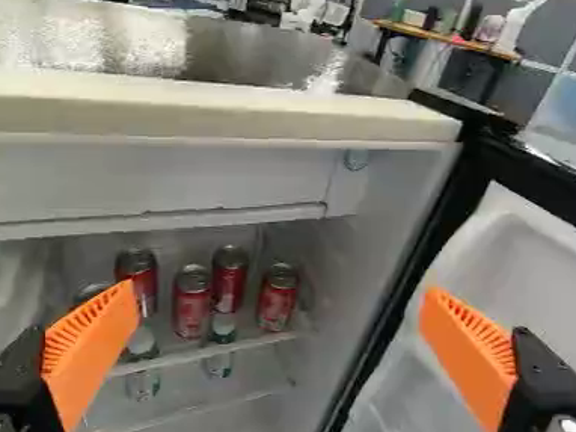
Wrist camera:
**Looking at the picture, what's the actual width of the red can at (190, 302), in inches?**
Around 1.9 in.

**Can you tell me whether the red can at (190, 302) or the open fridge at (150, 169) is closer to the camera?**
The open fridge.

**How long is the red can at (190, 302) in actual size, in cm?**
Around 11.5 cm.

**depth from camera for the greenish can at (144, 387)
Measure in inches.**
Around 23.8 in.

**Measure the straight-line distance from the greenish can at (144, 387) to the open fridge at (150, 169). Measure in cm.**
Around 44.8 cm.

